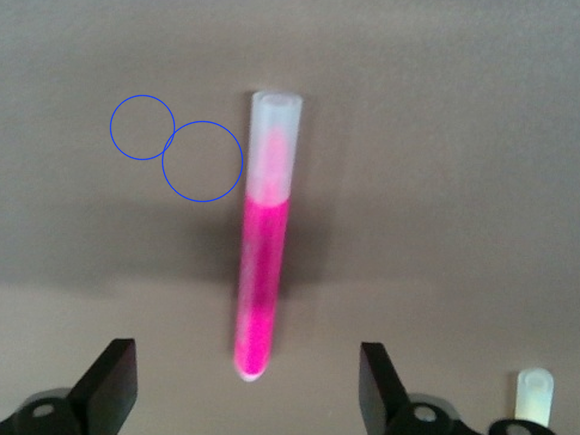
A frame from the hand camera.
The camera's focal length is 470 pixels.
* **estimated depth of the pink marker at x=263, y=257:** 176 mm
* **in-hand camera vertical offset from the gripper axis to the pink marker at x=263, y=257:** Up 40 mm
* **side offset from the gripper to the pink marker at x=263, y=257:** Right 6 mm
